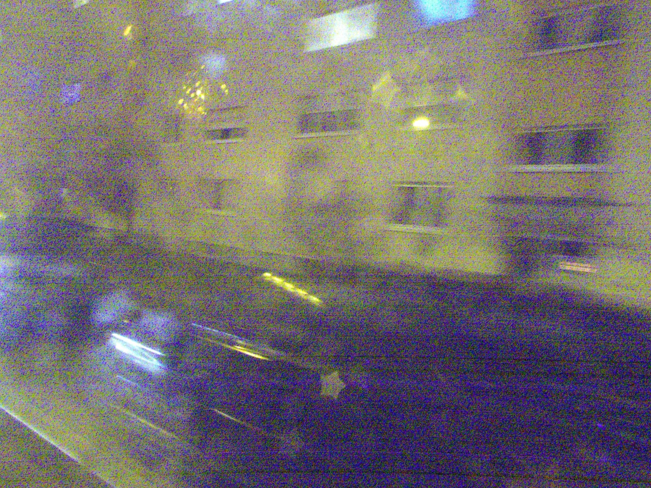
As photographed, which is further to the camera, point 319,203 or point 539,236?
point 319,203

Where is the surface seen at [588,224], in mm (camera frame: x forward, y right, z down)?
(8491, 5489, -383)

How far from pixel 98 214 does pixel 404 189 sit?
56.3 feet

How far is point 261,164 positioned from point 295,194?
1944mm

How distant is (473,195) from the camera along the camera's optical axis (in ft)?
34.2

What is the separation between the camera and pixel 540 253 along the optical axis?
1011 cm

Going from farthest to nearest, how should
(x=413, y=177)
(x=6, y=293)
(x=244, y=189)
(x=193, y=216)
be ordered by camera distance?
(x=193, y=216) → (x=244, y=189) → (x=413, y=177) → (x=6, y=293)

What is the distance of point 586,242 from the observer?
31.4ft

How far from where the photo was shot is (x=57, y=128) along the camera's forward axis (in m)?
24.5

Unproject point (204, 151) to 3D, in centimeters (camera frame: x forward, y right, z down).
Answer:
(1659, -501, -370)

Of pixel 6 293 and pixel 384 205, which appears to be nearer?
pixel 6 293

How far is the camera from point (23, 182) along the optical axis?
23965 millimetres

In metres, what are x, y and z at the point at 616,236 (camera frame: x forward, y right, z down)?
(8.75, 6.24, -0.15)

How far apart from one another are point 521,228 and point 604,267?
194 centimetres

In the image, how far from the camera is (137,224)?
1898cm

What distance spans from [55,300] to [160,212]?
14.3 m

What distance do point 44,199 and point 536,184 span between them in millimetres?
21867

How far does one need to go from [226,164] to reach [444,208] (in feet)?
28.4

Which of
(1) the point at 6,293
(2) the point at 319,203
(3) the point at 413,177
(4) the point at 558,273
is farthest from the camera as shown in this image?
(2) the point at 319,203

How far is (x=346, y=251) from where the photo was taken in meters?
12.2

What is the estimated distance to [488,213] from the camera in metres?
9.18

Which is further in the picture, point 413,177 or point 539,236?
point 413,177

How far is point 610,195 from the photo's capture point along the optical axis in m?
8.84
